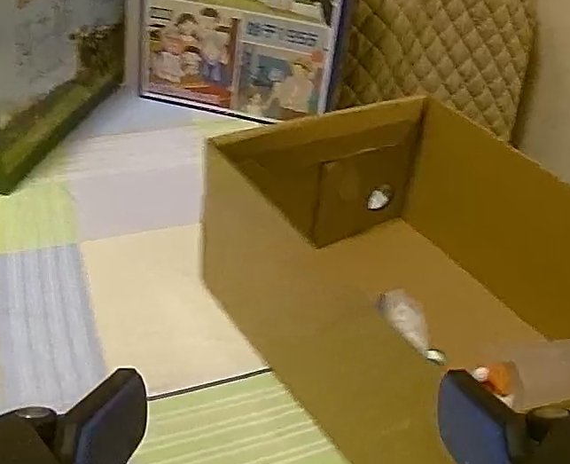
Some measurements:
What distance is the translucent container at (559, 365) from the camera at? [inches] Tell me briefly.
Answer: The camera is 17.4 in from the translucent container at (559, 365).
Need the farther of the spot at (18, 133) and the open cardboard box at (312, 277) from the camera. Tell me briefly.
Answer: The farther one is the spot at (18, 133).
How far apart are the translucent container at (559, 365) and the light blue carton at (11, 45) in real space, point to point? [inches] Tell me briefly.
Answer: Just about 20.1 in.
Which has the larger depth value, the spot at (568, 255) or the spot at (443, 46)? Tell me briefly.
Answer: The spot at (443, 46) is farther.
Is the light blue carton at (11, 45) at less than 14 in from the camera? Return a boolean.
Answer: false
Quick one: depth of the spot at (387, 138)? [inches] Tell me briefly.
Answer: Close to 21.3 in.
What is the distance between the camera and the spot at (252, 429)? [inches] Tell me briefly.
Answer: The spot at (252, 429) sits about 16.4 in away.
